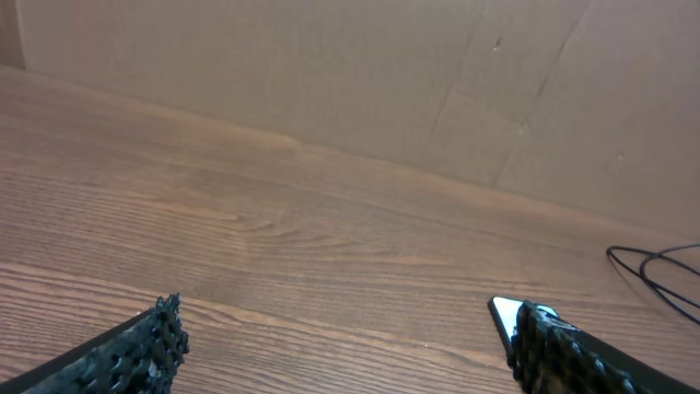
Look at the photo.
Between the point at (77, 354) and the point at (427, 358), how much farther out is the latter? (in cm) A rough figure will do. 23 cm
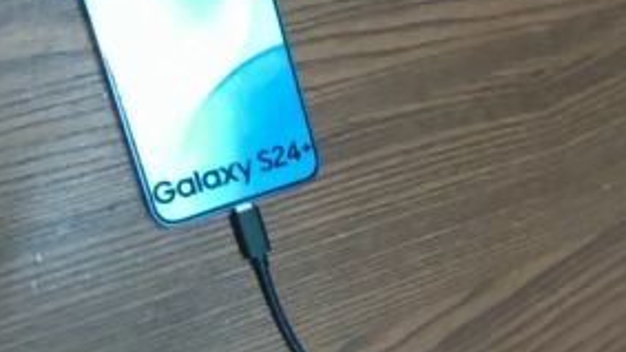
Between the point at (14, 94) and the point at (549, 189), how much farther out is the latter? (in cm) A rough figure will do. 11 cm
